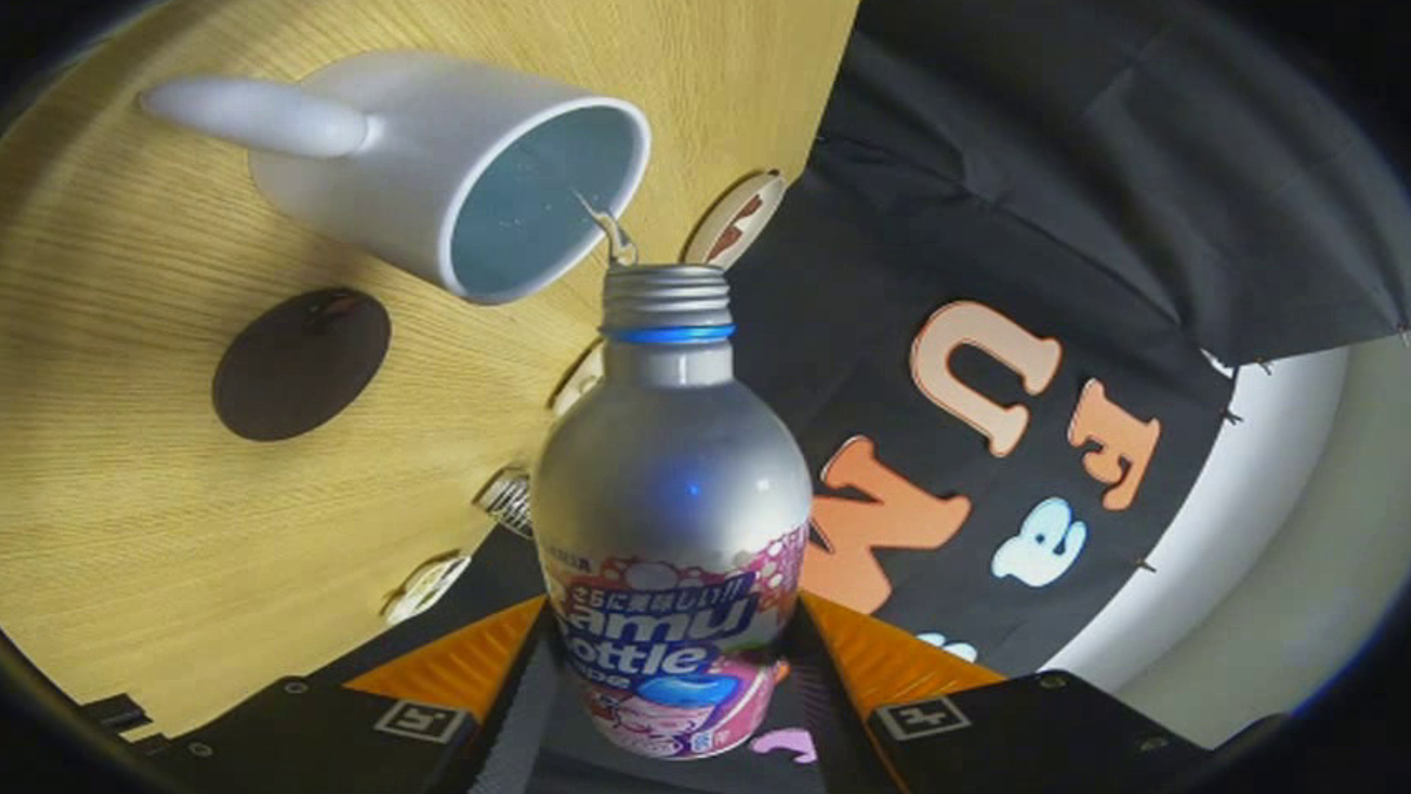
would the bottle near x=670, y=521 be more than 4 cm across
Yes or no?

yes

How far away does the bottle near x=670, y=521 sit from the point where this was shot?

about 10.3 cm

